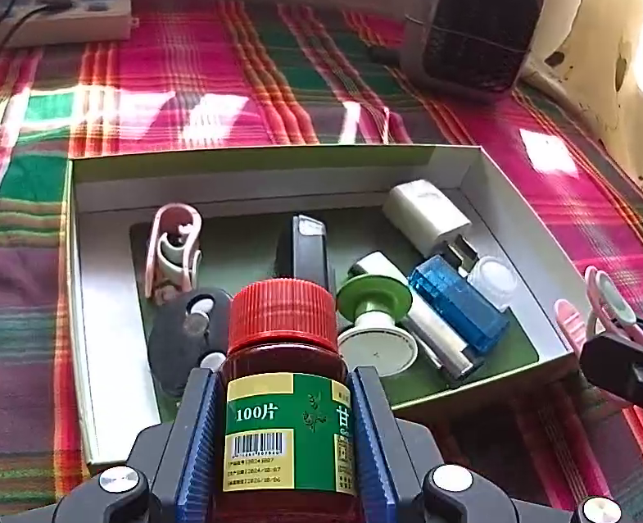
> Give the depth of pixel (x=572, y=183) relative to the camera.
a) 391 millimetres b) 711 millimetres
a
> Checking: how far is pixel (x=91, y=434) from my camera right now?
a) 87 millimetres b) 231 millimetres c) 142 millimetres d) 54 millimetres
c
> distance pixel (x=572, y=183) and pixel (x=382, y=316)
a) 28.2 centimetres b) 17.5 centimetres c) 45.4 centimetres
a
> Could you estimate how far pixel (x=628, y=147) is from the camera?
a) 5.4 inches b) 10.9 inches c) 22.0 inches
c
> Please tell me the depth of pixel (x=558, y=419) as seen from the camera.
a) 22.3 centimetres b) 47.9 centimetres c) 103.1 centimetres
a
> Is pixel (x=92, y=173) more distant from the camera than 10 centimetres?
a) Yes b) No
a
